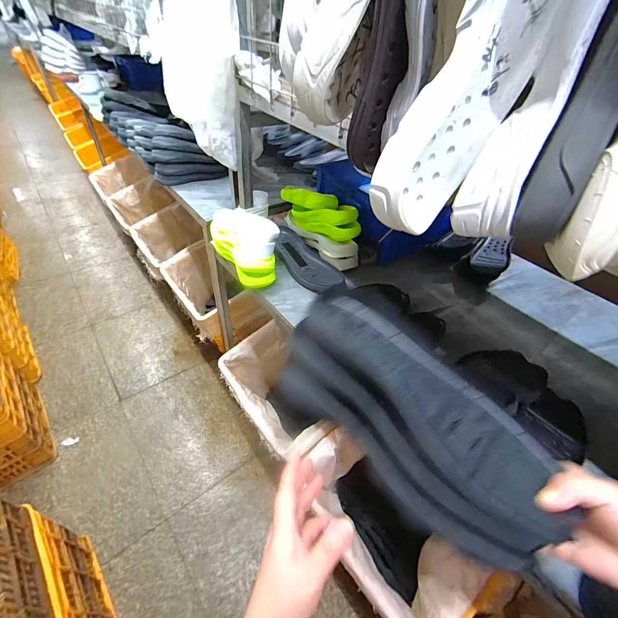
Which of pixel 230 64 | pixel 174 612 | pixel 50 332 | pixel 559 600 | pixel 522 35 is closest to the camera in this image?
pixel 522 35

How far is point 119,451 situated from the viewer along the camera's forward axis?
136.0 centimetres

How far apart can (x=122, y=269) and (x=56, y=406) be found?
1.092m

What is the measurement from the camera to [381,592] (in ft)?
2.351

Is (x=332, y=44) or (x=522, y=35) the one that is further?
(x=332, y=44)

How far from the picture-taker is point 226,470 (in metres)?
1.344

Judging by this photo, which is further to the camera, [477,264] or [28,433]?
[28,433]

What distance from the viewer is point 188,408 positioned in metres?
1.519

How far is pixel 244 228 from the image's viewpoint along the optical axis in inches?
30.70

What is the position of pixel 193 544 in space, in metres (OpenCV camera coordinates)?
(-0.427, 0.875, 1.137)

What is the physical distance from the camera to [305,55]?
1.020ft

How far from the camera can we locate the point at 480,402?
0.319m

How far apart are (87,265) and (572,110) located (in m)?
2.699

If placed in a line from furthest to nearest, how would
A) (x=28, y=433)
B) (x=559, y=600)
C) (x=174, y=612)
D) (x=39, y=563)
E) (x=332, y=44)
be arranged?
(x=28, y=433)
(x=174, y=612)
(x=39, y=563)
(x=559, y=600)
(x=332, y=44)

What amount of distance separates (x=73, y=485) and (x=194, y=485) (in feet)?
1.600

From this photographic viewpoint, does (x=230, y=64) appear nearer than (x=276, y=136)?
Yes

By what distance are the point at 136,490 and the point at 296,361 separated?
4.299ft

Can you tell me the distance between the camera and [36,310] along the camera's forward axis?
191.9cm

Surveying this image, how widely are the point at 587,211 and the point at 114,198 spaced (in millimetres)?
2457

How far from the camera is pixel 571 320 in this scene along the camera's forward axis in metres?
0.794

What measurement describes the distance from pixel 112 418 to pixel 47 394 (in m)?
0.354

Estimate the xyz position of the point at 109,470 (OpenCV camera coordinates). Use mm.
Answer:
(-851, 687, 1304)

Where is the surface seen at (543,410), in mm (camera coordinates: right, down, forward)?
(412, 179, 538)
